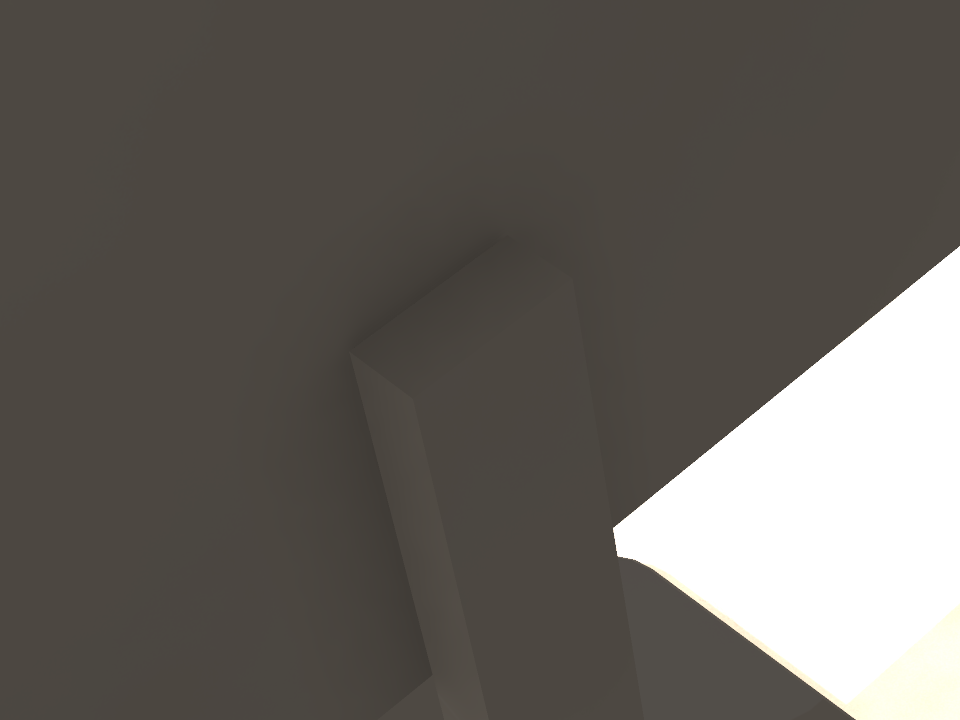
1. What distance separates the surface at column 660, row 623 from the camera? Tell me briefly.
About 92.1 cm.
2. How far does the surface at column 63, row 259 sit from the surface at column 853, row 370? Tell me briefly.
Approximately 49.4 cm.
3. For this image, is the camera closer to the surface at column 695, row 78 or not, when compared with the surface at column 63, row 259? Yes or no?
no
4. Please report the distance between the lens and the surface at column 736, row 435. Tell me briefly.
Approximately 99.0 cm.
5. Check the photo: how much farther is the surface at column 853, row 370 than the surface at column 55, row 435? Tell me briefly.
Something like 40.6 cm.
